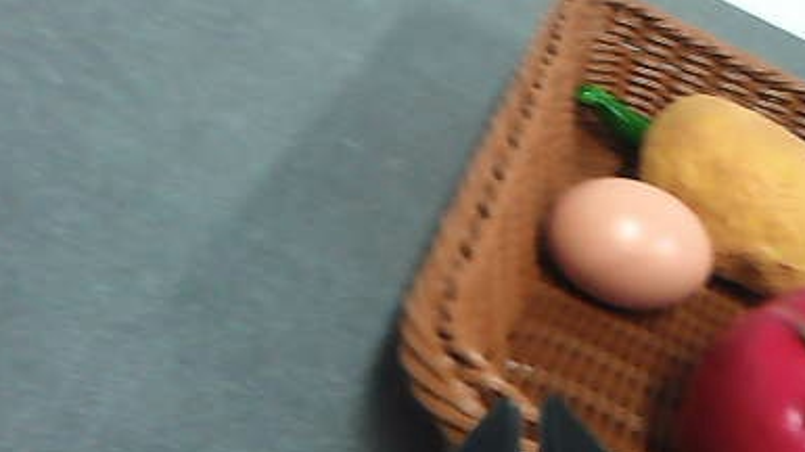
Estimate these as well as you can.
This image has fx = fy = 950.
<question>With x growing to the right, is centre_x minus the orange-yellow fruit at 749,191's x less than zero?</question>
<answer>yes</answer>
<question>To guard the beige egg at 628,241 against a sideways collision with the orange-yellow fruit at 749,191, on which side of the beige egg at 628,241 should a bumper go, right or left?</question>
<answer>right</answer>
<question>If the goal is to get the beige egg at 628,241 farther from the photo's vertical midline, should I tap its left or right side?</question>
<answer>left</answer>
